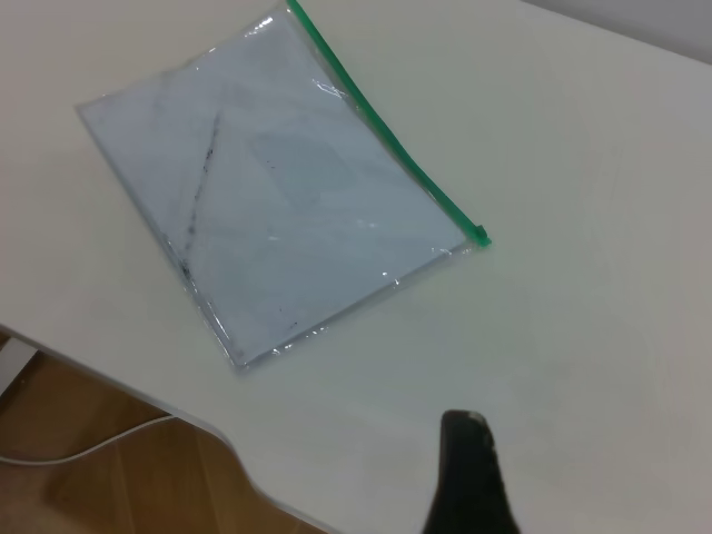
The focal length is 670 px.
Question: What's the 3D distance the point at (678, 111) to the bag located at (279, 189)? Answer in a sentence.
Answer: The distance from the point at (678, 111) to the bag located at (279, 189) is 398 millimeters.

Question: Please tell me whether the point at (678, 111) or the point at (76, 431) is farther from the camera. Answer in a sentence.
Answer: Between the point at (678, 111) and the point at (76, 431), the object deeper in the scene is the point at (76, 431).

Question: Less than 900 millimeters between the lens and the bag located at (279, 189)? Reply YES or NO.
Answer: YES

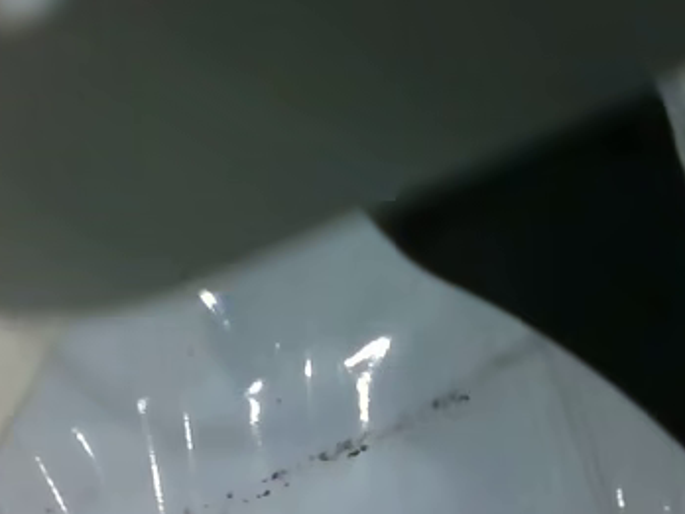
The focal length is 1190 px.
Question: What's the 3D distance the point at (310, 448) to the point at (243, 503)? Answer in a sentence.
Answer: The distance from the point at (310, 448) to the point at (243, 503) is 20 millimeters.

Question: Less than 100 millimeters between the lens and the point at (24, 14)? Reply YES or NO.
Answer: NO

